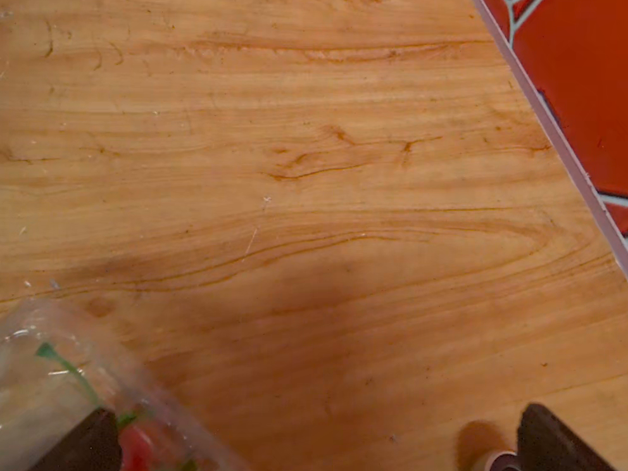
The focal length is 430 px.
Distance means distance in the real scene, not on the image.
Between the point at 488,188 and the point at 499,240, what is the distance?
32 millimetres

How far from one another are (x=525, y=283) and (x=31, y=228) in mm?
233

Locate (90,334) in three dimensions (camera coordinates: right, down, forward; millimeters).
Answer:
(-86, 35, 170)

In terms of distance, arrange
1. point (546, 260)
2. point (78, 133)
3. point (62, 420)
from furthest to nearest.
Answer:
point (546, 260), point (78, 133), point (62, 420)

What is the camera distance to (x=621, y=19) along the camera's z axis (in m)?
0.259

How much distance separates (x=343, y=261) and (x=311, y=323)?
33 mm

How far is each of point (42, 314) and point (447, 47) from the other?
0.282m

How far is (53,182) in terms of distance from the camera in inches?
7.50

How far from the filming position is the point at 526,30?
32.6 cm

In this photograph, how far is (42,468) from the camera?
80mm

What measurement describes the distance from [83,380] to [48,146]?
0.102 m

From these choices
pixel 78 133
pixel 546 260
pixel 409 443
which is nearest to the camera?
pixel 409 443

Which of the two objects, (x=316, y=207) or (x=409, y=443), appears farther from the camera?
(x=316, y=207)

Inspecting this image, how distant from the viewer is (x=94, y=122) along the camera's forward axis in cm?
20.7

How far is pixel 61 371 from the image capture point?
0.534 ft

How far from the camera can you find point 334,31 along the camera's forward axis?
0.272 meters

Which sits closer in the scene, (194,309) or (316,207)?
(194,309)

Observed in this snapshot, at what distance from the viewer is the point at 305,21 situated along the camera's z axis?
27.1 centimetres

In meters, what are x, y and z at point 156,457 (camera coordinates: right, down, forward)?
(-0.055, 0.071, 0.158)

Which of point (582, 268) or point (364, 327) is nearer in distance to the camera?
point (364, 327)

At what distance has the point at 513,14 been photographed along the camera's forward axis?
33.6 centimetres

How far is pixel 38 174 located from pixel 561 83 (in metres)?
0.336

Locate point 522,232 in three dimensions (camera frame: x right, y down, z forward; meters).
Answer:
(0.116, -0.003, 0.237)
